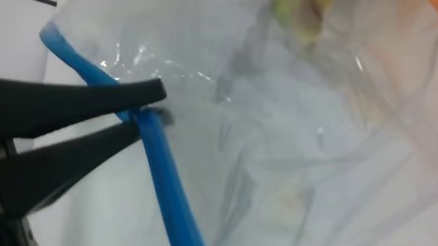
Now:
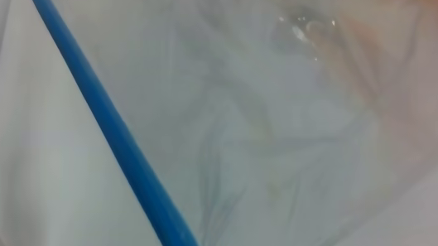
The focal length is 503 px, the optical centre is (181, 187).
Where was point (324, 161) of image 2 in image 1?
[364, 177]
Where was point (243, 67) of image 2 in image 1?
[279, 86]
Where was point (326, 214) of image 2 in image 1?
[370, 230]
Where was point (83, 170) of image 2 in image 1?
[125, 192]
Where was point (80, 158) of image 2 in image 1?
[122, 181]
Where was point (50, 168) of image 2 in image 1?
[94, 191]
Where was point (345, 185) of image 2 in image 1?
[388, 200]
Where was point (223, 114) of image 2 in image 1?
[261, 133]
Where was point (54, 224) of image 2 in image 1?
out of view
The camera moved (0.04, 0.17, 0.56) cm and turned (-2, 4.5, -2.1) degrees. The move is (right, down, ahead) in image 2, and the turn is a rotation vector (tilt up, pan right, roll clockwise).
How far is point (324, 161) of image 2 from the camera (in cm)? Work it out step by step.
Same point in image 1: (364, 177)
Lens distortion: small
Without the rotation = (364, 177) rotated by (2, -4.5, 2.1) degrees = (321, 166)
Shift in y = 166 - 161 = 5 px, too small to triangulate
Depth by eye ≈ 23.8 cm
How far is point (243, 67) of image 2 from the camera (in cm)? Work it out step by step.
Same point in image 1: (279, 86)
Lens distortion: small
Without the rotation = (279, 86) rotated by (2, -4.5, 2.1) degrees = (243, 72)
Shift in y = 72 - 67 = 5 px, too small to triangulate
Depth by eye ≈ 29.4 cm
